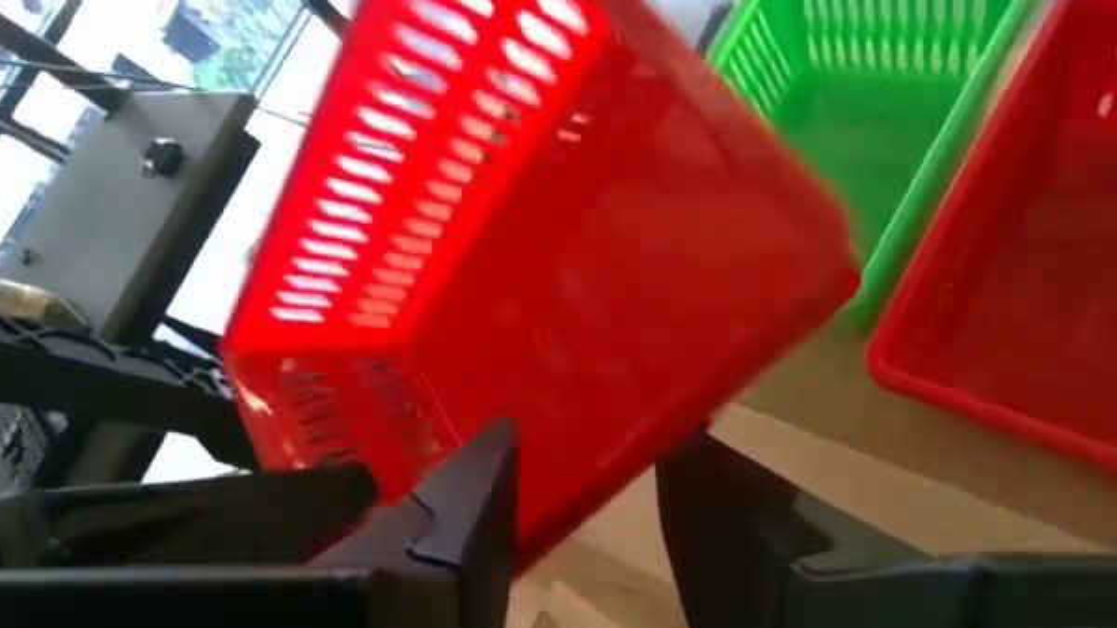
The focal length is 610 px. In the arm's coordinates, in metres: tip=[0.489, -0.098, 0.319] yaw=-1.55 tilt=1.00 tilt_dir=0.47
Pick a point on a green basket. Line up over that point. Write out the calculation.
Green basket: pixel (866, 73)
Going straight down, the gripper lands at: (814, 564)
Gap right in the image ≈ 0.077 m
Gap up in the image ≈ 0.225 m
Image right, in the arm's axes = (cos(yaw), sin(yaw)) = (cos(-1.55), sin(-1.55)) = (0.021, -1.000)
Image up, in the arm's axes = (-sin(yaw), cos(yaw)) = (1.000, 0.021)
Move = gap right × image right + gap up × image up = 0.077 × (0.021, -1.000) + 0.225 × (1.000, 0.021) = (0.227, -0.072) m
Goal = tip + move = (0.489, -0.098) + (0.227, -0.072) = (0.716, -0.170) m
Distance to move = √(0.227² + (-0.072)²) = 0.238 m
Lined up before the move (within 0.02 m)? 0.238 ≥ 0.02, so no
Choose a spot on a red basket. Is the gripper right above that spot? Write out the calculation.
Red basket: pixel (551, 254)
Going straight down, the gripper lands at: (814, 564)
Gap right in the image ≈ -0.024 m
Gap up in the image ≈ 0.069 m
Image right, in the arm's axes = (cos(yaw), sin(yaw)) = (cos(-1.55), sin(-1.55)) = (0.021, -1.000)
Image up, in the arm's axes = (-sin(yaw), cos(yaw)) = (1.000, 0.021)
Move = gap right × image right + gap up × image up = -0.024 × (0.021, -1.000) + 0.069 × (1.000, 0.021) = (0.068, 0.025) m
Goal = tip + move = (0.489, -0.098) + (0.068, 0.025) = (0.557, -0.073) m
Distance to move = √(0.068² + 0.025²) = 0.072 m
Lined up (within 0.02 m)? 0.072 ≥ 0.02, so no
